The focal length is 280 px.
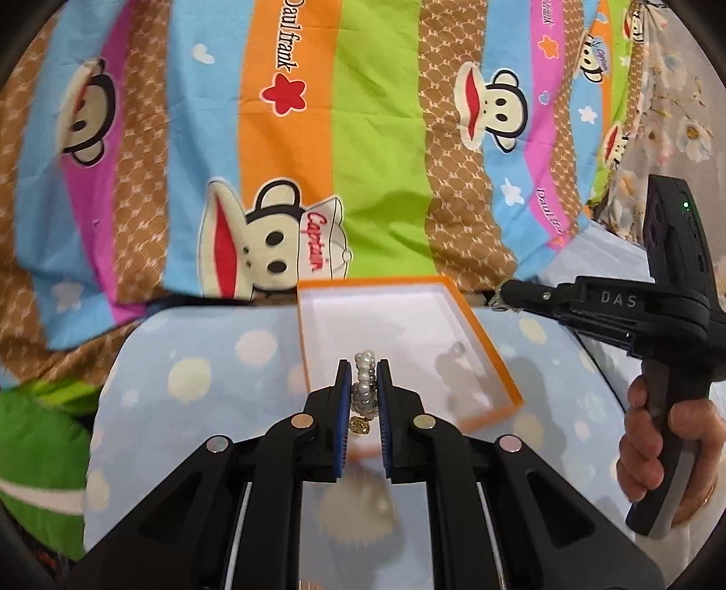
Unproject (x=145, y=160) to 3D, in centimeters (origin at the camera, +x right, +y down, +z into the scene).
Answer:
(-32.2, -20.0, 28.4)

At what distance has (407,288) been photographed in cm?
37.3

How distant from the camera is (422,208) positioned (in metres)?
0.41

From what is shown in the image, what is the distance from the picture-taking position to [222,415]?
21.8 cm

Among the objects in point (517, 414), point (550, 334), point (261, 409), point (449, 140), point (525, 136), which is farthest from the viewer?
point (525, 136)

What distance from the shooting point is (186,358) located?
0.831 feet

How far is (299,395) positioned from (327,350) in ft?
0.20

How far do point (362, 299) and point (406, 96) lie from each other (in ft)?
1.09

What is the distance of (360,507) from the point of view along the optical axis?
0.18 m

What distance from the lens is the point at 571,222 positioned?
20.69 inches

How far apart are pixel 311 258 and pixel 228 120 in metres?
0.22

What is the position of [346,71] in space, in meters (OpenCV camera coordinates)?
(-0.024, -0.337, 0.321)

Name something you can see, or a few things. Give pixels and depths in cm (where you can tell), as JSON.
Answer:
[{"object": "pearl bracelet", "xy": [365, 381]}, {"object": "striped cartoon-monkey quilt", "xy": [291, 150], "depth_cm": 32.7}]

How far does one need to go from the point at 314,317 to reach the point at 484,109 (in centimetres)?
48.9

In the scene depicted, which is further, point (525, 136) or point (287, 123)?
point (525, 136)

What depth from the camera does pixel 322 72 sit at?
31.0 cm

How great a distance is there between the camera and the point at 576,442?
22.5 cm

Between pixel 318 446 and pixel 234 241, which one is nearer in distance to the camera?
pixel 318 446
